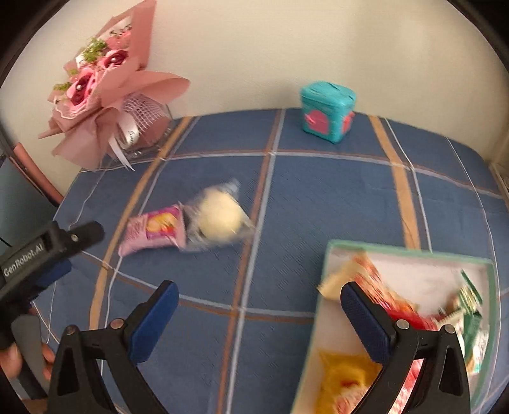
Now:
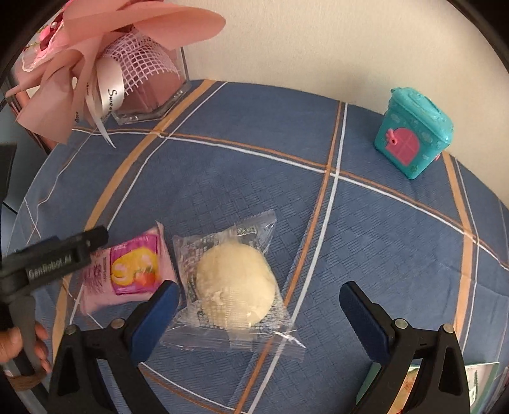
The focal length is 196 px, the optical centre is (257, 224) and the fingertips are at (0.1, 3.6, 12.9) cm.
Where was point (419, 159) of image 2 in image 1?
[332, 125]
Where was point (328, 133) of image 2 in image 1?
[269, 131]
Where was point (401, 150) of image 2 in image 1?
[318, 125]
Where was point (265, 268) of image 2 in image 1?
[236, 205]
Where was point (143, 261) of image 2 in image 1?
[167, 219]
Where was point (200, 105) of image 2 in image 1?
[187, 135]
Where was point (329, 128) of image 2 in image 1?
[269, 128]
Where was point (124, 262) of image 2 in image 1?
[156, 220]
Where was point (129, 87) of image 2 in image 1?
[141, 129]
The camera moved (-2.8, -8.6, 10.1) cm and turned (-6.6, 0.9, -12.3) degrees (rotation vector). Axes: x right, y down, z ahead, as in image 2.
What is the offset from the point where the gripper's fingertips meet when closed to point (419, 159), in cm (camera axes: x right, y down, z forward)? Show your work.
In image 1: (332, 125)
Lens distortion: too large to triangulate
Depth by eye ≈ 14.7 cm
Right of the camera ≈ 17.3 cm
Down from the camera ≈ -7.0 cm
Offset = (right, down, depth) − fingertips = (17.3, -7.0, 14.7) − (0.1, 3.6, 12.9) = (17.2, -10.6, 1.8) cm
Is that point where the fingertips would close? no
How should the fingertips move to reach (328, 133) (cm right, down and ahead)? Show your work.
In image 1: (269, 131)
Lens distortion: too large to triangulate
Depth by eye ≈ 20.0 cm
Right of the camera ≈ 8.3 cm
Down from the camera ≈ -10.6 cm
Offset = (right, down, depth) − fingertips = (8.3, -10.6, 20.0) − (0.1, 3.6, 12.9) = (8.2, -14.2, 7.1) cm
Is that point where the fingertips would close? no
